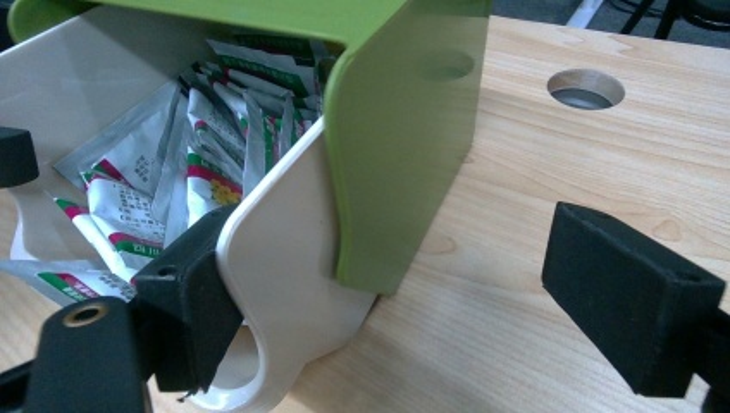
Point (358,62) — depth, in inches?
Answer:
about 3.3 inches
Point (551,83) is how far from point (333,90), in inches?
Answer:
about 10.3 inches
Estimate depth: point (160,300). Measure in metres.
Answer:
about 0.062 metres
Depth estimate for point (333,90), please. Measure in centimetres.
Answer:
about 8.0 centimetres
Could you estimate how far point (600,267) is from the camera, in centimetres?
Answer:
about 7.7 centimetres
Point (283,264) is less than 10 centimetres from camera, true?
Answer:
yes
